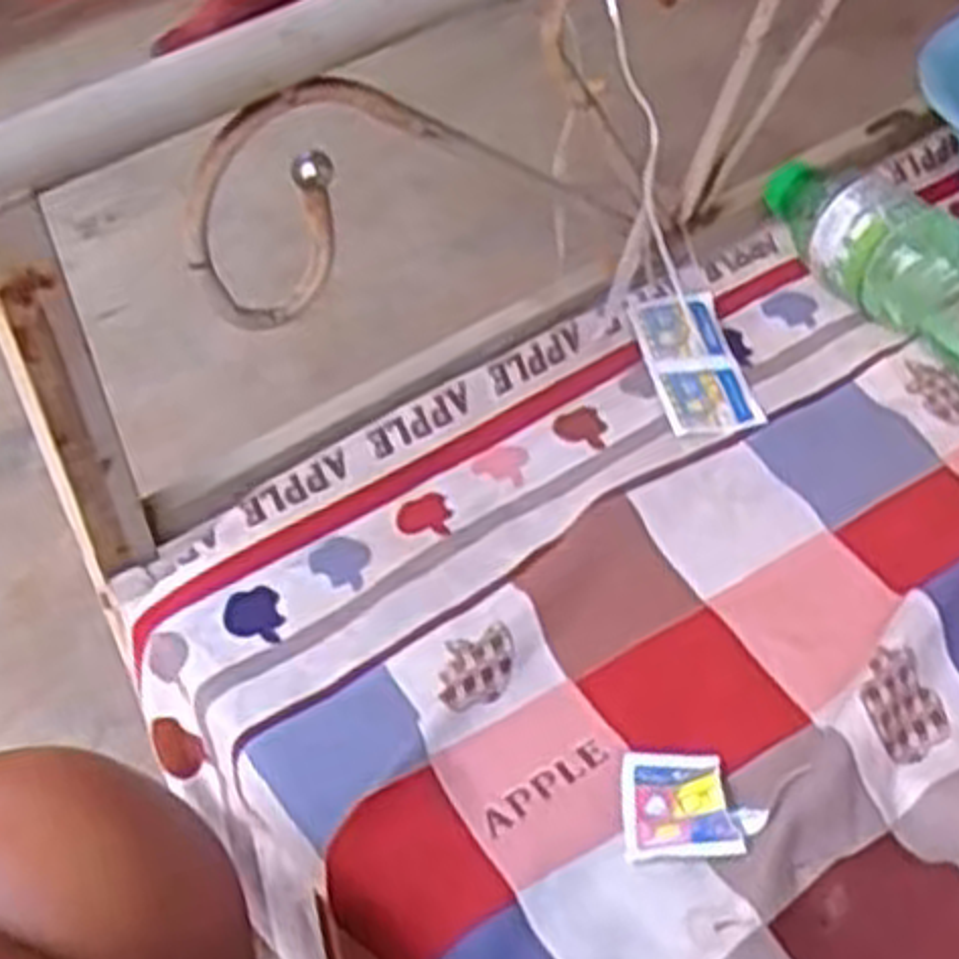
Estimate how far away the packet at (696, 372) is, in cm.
76.3
